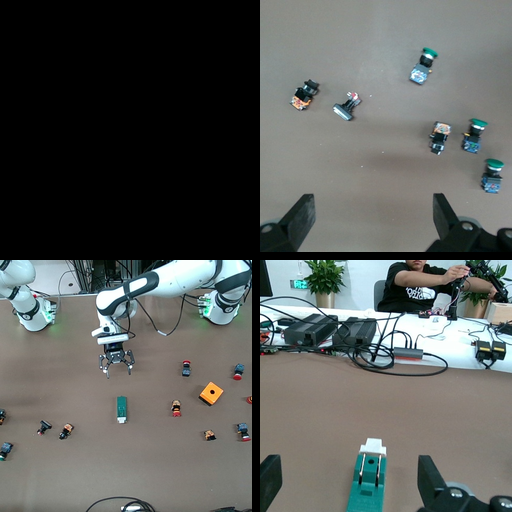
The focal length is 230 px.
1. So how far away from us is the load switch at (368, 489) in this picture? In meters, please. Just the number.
0.297
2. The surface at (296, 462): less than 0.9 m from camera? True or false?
True.
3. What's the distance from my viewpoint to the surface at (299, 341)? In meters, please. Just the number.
0.785
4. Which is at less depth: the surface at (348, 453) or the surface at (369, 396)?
surface at (348, 453)
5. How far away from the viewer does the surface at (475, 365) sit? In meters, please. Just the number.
0.755
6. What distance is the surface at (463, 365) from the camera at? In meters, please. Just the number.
0.749
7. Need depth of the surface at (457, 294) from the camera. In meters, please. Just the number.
1.210
